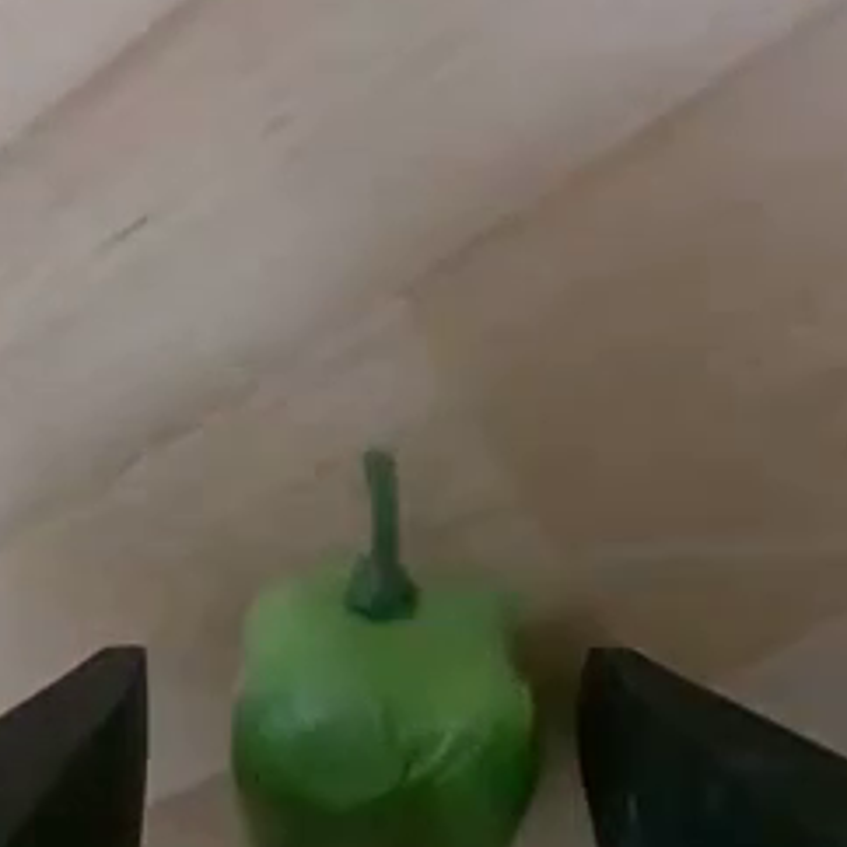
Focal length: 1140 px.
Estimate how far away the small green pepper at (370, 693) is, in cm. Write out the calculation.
Real size ≈ 2.4 cm
Edges: (239, 693), (530, 693)
Size in pixels = 530 − 239 = 291 px
Distance = focal length × real size / size in pixels = 1140 × 2.4 / 291 = 9.4 cm
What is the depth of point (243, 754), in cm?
9.5
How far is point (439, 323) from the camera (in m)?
0.10
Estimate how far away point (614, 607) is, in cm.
10.6
